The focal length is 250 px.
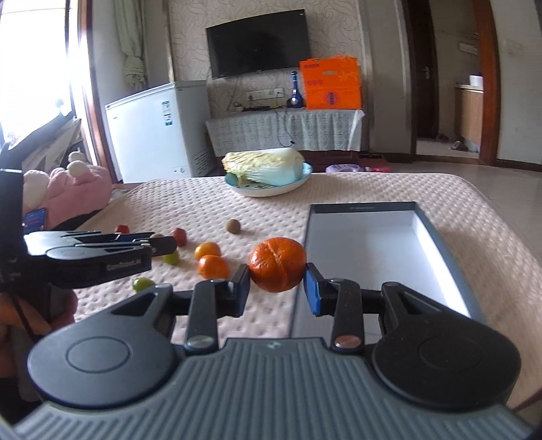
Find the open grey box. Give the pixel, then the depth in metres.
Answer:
(366, 244), 0.336 metres

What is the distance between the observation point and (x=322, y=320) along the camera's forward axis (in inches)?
9.15

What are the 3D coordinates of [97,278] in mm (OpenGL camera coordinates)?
(-115, -46, -128)

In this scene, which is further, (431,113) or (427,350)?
(431,113)

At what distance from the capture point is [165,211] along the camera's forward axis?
0.527 metres

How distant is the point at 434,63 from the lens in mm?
2426

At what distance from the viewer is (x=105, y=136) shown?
77.84 inches

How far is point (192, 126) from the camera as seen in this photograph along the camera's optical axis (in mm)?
1897

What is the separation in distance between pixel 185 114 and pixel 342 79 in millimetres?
1205

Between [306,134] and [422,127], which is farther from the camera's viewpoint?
[422,127]

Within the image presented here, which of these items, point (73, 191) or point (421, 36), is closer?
point (73, 191)

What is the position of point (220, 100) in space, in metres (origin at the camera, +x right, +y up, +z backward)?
(-0.525, 1.025, -2.218)

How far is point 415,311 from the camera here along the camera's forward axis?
0.072 meters

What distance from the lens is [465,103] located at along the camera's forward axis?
2.297 metres

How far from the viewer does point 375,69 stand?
1751 millimetres

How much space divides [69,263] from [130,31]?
284.7cm

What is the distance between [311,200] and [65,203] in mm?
581

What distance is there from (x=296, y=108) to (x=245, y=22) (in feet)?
3.112
